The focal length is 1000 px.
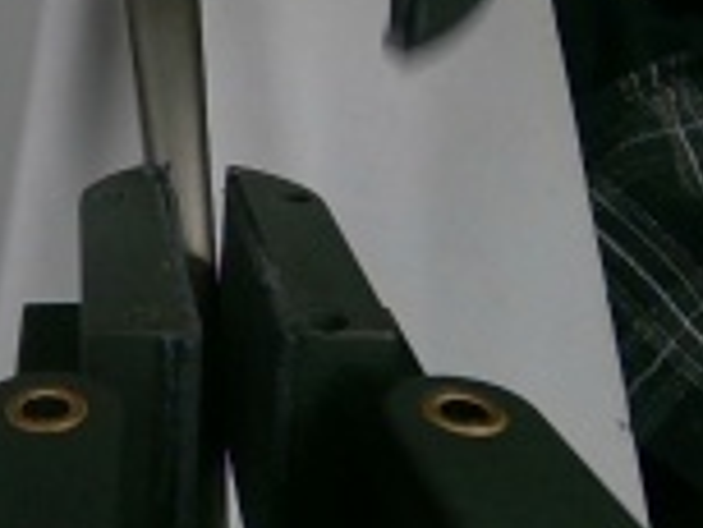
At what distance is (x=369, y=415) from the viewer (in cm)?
7.6

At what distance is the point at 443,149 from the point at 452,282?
3.1 centimetres

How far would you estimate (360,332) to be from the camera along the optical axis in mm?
77

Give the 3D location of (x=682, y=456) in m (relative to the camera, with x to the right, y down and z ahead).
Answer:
(0.081, 0.049, 0.287)

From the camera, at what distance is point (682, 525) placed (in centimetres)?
28.6

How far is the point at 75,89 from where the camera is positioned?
19.8 centimetres

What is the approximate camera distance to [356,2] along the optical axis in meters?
0.230

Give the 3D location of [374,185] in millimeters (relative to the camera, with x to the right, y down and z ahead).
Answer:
(4, -16, 210)

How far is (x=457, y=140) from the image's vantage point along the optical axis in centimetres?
22.1

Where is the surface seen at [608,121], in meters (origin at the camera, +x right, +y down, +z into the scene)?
(0.070, -0.041, 0.307)

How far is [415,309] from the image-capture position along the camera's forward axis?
20.0 centimetres

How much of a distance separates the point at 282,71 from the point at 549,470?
0.158 meters

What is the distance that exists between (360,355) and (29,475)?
0.087ft

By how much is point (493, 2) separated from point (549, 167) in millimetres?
44

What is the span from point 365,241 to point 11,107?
76 millimetres

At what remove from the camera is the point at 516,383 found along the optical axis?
0.200m

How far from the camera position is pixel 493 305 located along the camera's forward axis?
206mm

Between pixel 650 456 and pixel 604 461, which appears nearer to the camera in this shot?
pixel 604 461

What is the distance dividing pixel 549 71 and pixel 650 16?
12.2 cm
